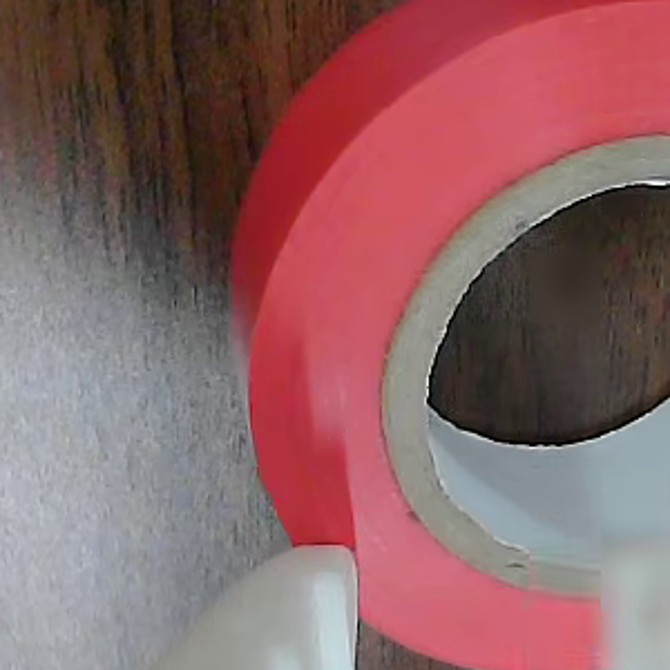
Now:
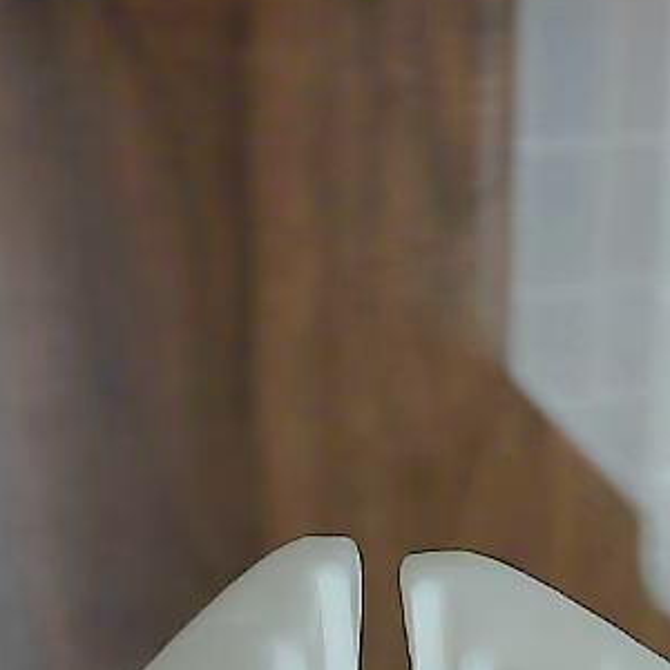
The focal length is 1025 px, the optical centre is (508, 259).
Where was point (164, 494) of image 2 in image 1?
out of view
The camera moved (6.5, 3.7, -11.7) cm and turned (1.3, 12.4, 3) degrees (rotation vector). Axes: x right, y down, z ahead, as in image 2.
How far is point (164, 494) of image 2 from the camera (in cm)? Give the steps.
Same point in image 1: out of view, so can't triangulate
Depth: about 23.7 cm
